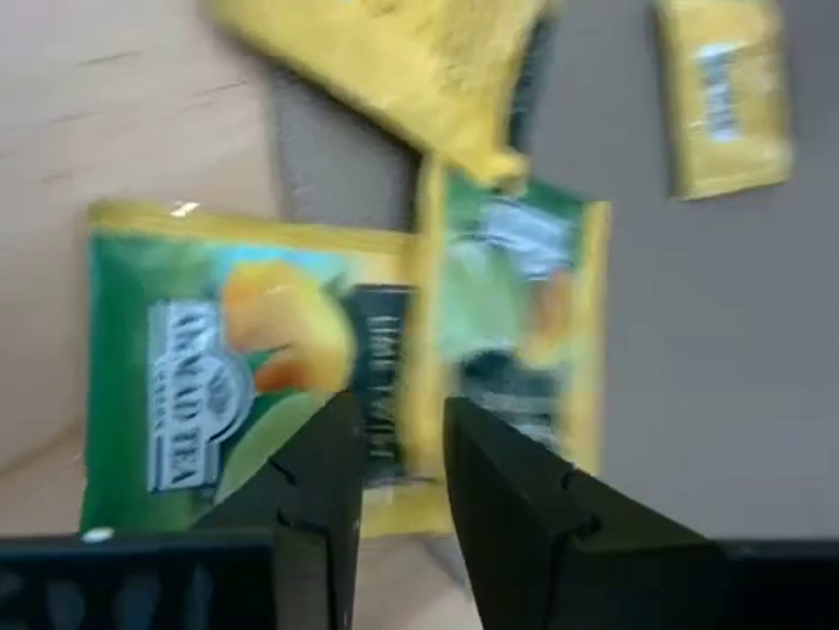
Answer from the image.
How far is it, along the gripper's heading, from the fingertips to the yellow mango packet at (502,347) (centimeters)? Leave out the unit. 2.3
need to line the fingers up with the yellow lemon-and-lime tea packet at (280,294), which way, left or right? left
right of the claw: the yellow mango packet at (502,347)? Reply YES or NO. YES
